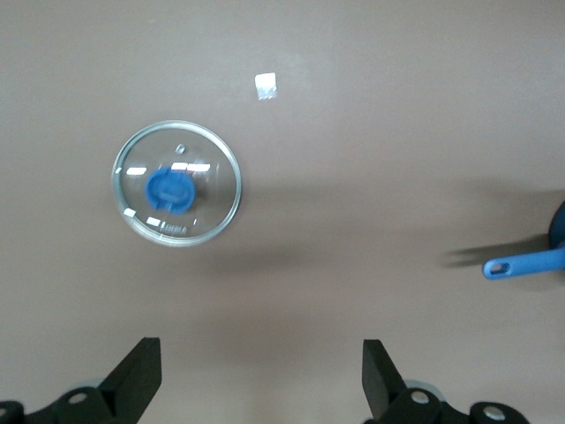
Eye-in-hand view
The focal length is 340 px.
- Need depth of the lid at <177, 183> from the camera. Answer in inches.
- 16.9 inches
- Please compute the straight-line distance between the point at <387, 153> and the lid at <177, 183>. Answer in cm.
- 29.3 centimeters
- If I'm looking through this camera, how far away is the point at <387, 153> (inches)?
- 19.3 inches
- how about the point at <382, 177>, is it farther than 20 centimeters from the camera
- yes
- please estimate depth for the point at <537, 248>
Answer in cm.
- 55.2 centimeters
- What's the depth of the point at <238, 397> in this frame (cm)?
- 56.8 centimeters
